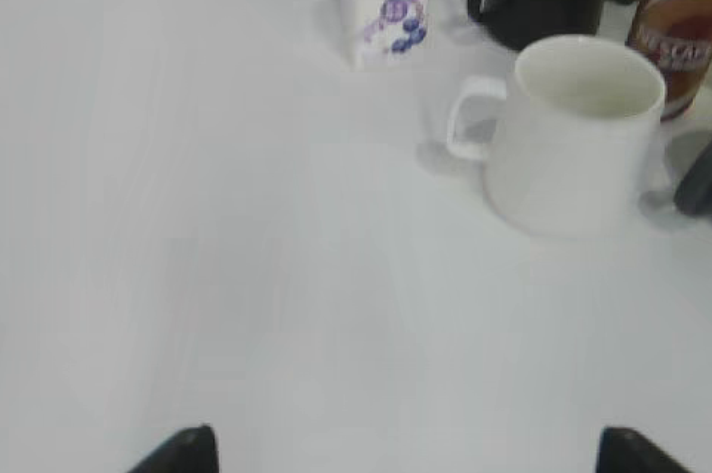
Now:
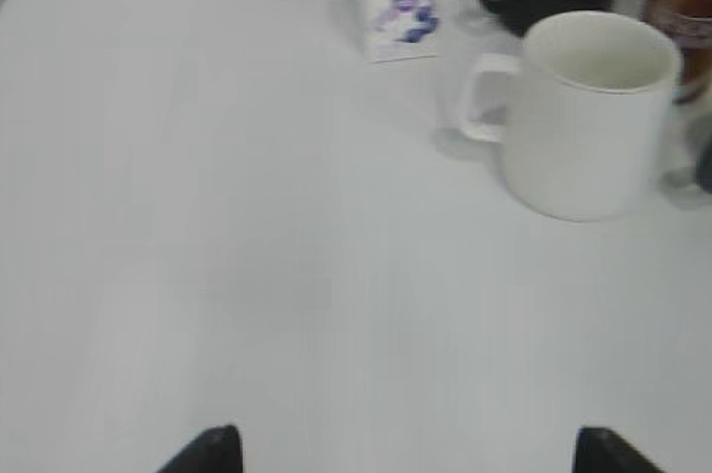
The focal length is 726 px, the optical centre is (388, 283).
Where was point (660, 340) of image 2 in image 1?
[638, 366]
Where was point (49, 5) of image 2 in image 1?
[32, 0]
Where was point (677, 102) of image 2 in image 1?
[660, 121]
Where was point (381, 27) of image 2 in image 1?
[369, 37]
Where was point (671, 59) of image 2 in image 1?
[657, 89]
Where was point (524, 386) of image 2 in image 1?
[505, 410]
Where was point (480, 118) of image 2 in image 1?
[465, 135]
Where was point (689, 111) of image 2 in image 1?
[671, 129]
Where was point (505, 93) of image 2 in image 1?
[491, 107]
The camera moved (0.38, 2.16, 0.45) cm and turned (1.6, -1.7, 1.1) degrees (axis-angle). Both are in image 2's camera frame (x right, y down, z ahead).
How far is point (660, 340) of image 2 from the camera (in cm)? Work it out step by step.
Same point in image 1: (638, 366)
Lens distortion: small
Without the rotation = (638, 366) rotated by (-1.6, 1.7, -1.1) degrees = (665, 383)
Shift in y = 383 - 340 = 43 px
Pixels from centre = 383 - 283 = 100 px
Depth = (focal length · move down - pixels from centre · move ahead) / shift = (726 · 2.16 - 100 · 0.45) / 43 = (1568.16 - 45) / 43 = 1523.16 / 43 = 35.4 cm
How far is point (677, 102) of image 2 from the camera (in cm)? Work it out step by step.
Same point in image 1: (660, 121)
Lens distortion: small
Without the rotation = (660, 121) rotated by (-1.6, 1.7, -1.1) degrees = (680, 135)
Shift in y = 135 - 102 = 33 px
Pixels from centre = 135 - 283 = -148 px
Depth = (focal length · move down - pixels from centre · move ahead) / shift = (726 · 2.16 - (-148) · 0.45) / 33 = (1568.16 - (-66.6)) / 33 = 1634.76 / 33 = 49.5 cm
